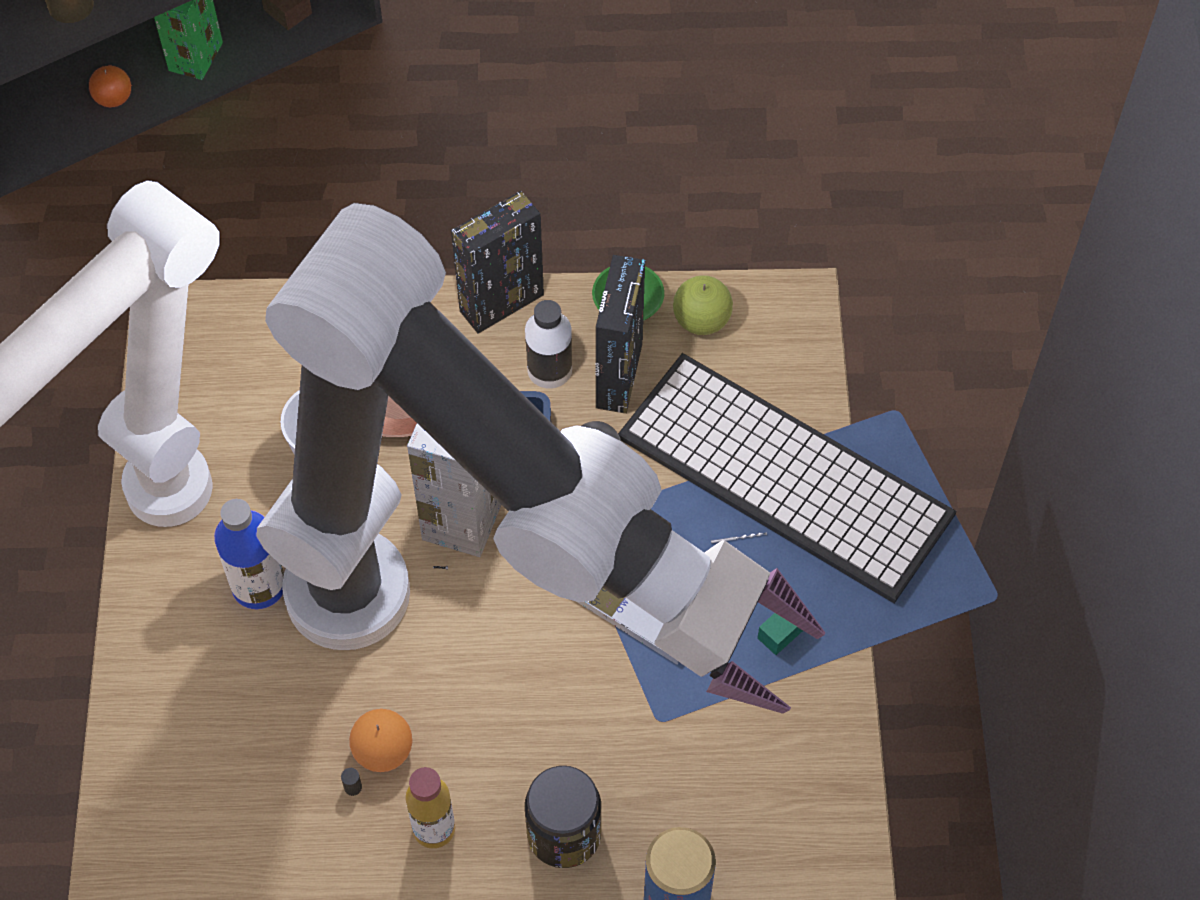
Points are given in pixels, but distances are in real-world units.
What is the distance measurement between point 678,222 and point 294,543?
63.96 inches

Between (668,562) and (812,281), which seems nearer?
(668,562)

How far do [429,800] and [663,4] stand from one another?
211.2 centimetres

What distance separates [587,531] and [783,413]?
67.4 cm

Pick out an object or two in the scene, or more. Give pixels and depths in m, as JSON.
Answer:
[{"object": "keyboard", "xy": [788, 477], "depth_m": 2.313}, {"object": "bottle", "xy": [430, 808], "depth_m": 2.036}]

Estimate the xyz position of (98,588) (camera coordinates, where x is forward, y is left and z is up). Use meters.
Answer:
(3.211, 0.762, -0.210)

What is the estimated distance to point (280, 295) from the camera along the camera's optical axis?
165.2cm

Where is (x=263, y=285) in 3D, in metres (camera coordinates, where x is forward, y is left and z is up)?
(2.459, 0.391, 0.191)

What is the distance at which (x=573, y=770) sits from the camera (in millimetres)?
2055

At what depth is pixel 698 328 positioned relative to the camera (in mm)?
2389

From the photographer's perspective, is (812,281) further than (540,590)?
Yes

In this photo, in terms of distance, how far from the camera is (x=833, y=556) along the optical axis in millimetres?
2268

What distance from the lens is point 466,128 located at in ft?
11.962

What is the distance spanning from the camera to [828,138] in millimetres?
3635

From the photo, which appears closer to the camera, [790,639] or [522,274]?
[790,639]

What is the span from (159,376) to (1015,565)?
4.117 feet

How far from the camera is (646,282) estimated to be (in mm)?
2448

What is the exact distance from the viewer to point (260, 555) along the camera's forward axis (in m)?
2.159
